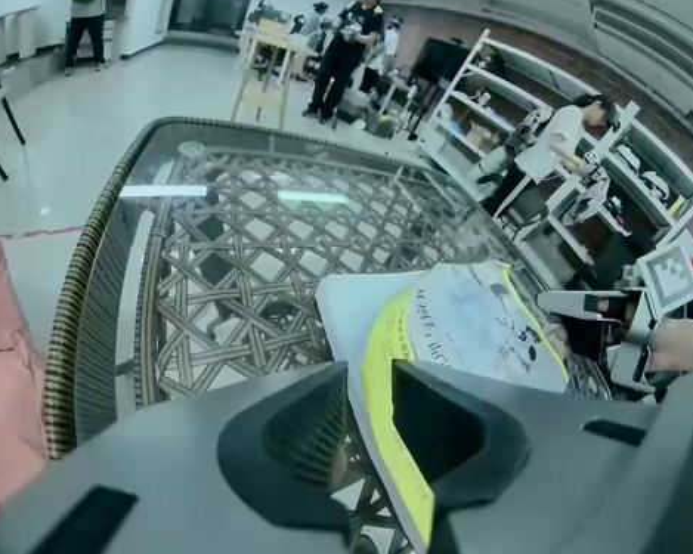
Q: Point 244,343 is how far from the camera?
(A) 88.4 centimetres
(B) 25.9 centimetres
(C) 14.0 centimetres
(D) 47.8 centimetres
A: (C) 14.0 centimetres
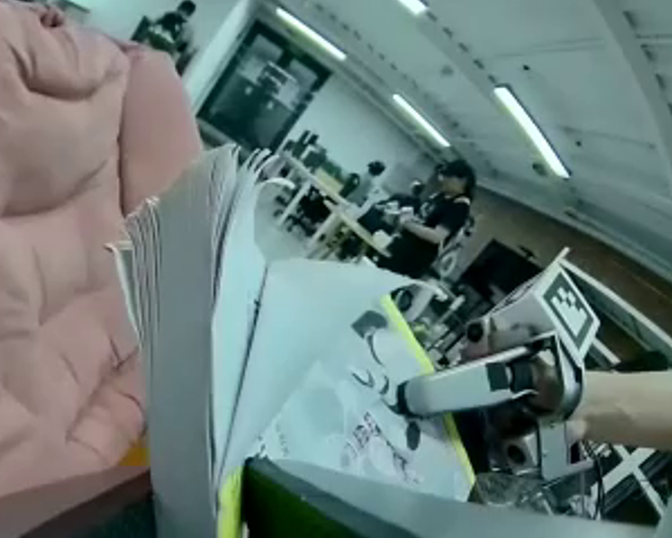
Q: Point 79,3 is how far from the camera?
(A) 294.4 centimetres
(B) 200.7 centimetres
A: (A) 294.4 centimetres
